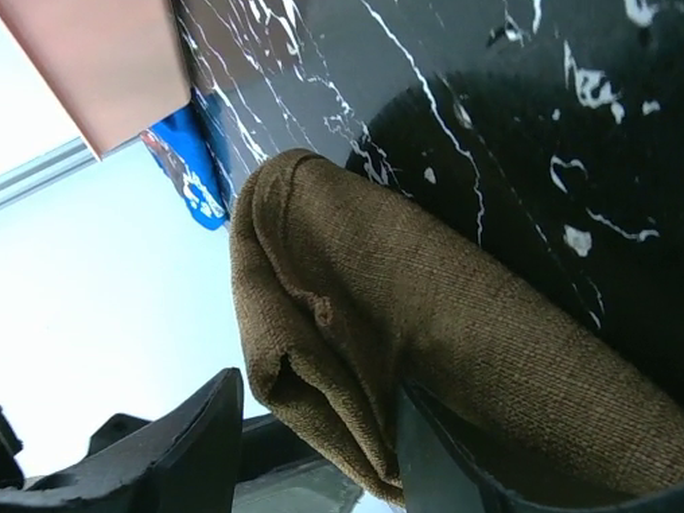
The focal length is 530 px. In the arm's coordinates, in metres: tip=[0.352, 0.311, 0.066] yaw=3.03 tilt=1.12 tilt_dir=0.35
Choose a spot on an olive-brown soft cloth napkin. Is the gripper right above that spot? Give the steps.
Olive-brown soft cloth napkin: at (360, 294)
Going straight down, the gripper lands at: (468, 302)
Gap right in the picture ≈ -0.014 m
Gap up in the picture ≈ 0.010 m
Picture right, in the arm's axes = (cos(yaw), sin(yaw)) = (cos(3.03), sin(3.03)) = (-0.994, 0.111)
Picture up, in the arm's axes = (-sin(yaw), cos(yaw)) = (-0.111, -0.994)
Move = gap right · picture right + gap up · picture up = -0.014 · (-0.994, 0.111) + 0.010 · (-0.111, -0.994) = (0.013, -0.011) m
Goal = tip + move = (0.352, 0.311) + (0.013, -0.011) = (0.365, 0.300) m
Distance to move = √(0.013² + (-0.011)²) = 0.017 m
Lined up (within 0.02 m)? 0.017 < 0.02, so yes
